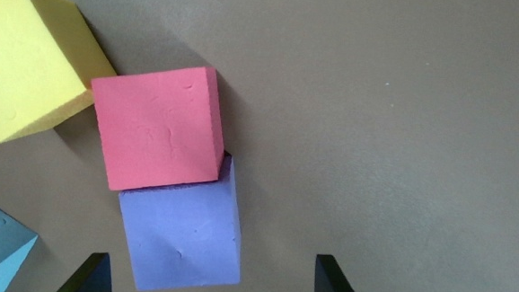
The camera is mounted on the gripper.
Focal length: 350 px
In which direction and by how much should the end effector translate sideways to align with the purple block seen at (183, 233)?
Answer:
left by 1.8 centimeters
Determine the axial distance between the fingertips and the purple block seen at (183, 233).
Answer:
2.7 centimeters
